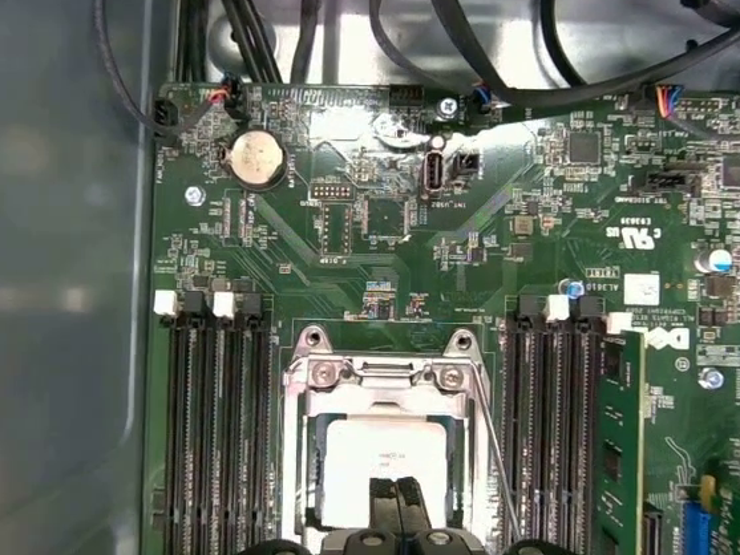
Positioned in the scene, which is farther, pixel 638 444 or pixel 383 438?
pixel 383 438

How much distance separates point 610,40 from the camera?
21.1cm

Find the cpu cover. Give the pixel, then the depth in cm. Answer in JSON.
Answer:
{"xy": [380, 376], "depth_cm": 19.1}

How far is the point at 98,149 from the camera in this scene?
166 mm

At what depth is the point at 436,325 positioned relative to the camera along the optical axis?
7.72 inches

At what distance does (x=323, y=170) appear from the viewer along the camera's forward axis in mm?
198

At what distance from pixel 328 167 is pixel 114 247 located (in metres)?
0.081

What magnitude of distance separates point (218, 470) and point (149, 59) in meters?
0.156

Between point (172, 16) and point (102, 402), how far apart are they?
0.506 feet

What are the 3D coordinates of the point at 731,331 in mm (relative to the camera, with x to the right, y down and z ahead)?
(135, 20, 195)

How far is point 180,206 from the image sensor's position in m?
0.199

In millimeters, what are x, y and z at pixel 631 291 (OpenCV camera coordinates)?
(98, 5, 196)

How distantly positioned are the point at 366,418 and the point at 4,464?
0.352ft

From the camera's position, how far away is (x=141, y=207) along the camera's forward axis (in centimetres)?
19.4

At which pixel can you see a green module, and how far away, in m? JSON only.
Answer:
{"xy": [619, 454], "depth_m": 0.173}

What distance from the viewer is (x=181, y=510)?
0.193m

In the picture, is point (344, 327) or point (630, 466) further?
point (344, 327)

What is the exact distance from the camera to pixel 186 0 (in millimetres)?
215
